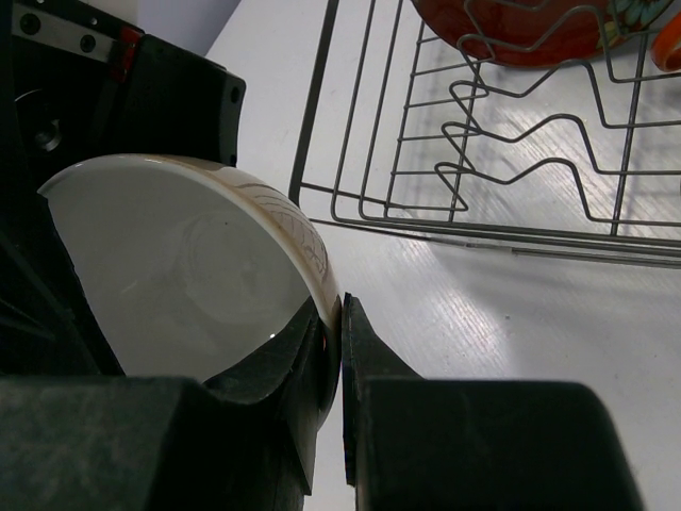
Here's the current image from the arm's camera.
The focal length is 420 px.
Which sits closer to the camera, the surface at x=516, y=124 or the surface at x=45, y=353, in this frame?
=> surface at x=45, y=353
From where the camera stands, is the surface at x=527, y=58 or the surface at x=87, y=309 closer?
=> surface at x=87, y=309
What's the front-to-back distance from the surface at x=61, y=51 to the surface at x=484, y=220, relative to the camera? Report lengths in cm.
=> 18.5
